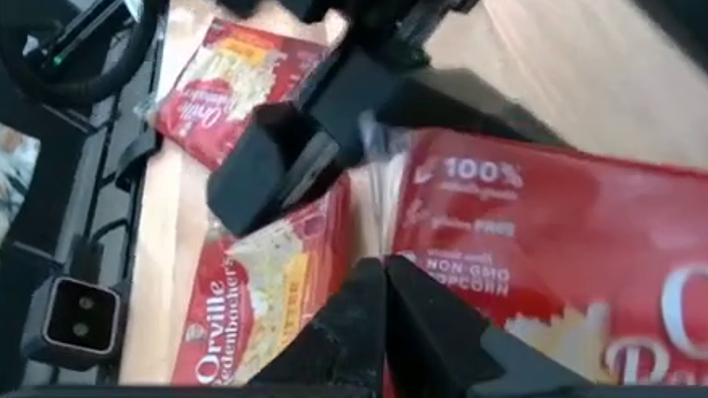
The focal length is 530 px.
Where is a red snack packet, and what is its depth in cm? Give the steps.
Pixel: (251, 63)
Edge pixels: (185, 148), (272, 34)
Apparent span = √((272 - 185)² + (148 - 34)²) = 143 px
Physical span ≈ 10.2 cm
Distance from the camera = focal length × physical span / apparent span = 530 × 10.2 / 143 = 37.8 cm
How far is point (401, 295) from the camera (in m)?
0.085
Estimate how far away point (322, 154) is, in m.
0.151
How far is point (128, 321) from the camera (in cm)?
34.1
